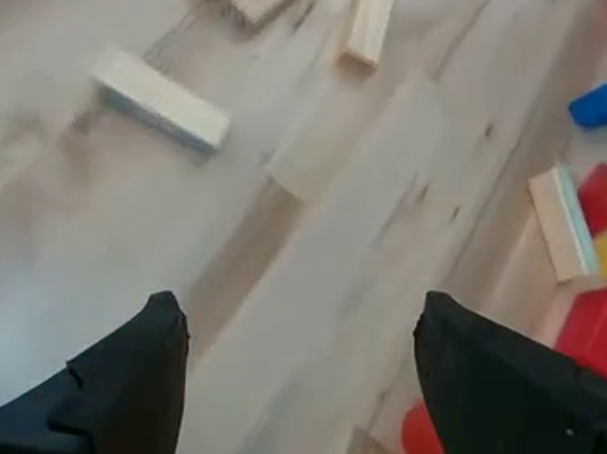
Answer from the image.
1. Estimate how far from the lens the point at x=525, y=215 is.
a) 16.3 inches b) 7.6 inches
a) 16.3 inches
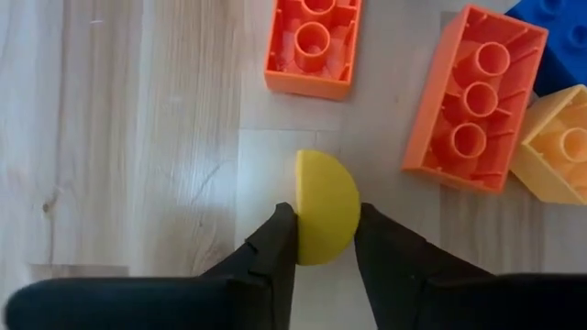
2. Estimate how far from the lens the point at x=461, y=34 is.
a) 2.0 inches b) 4.2 inches
b) 4.2 inches
